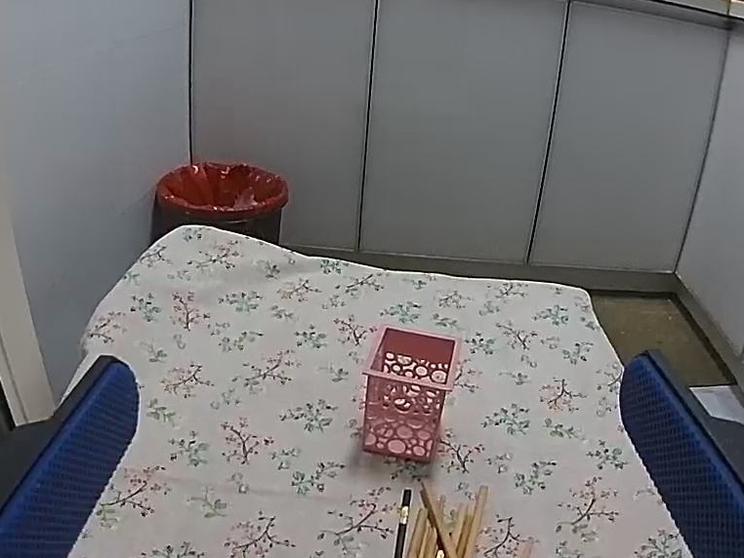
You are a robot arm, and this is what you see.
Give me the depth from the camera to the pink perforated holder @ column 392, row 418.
approximately 19.7 inches
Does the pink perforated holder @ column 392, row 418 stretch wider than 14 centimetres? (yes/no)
no
